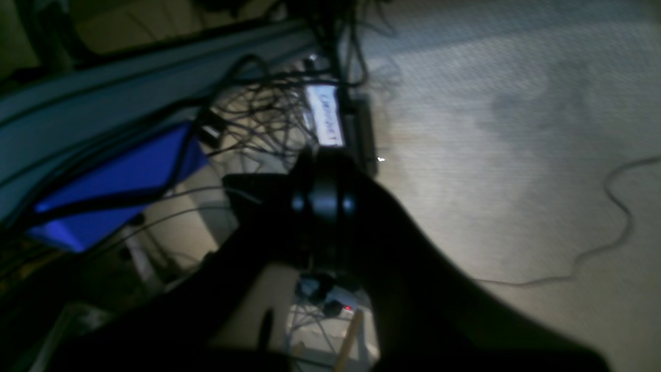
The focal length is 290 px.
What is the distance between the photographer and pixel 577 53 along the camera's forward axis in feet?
1.36

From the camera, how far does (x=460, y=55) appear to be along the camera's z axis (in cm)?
46.8

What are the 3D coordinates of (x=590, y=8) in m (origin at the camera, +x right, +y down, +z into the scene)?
(0.346, -0.237, 0.387)

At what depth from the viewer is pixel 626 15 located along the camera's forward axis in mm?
378

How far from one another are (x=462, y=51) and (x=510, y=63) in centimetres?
7.3

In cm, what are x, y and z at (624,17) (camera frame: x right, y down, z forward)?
(38.6, -22.1, 37.9)

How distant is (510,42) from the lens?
0.44m

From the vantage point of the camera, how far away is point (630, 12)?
374mm

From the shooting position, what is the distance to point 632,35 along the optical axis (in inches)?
15.20

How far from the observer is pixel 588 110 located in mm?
447

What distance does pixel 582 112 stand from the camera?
1.482 ft

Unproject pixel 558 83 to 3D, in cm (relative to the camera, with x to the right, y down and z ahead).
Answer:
(34.5, -15.5, 44.3)

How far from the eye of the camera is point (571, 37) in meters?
0.41
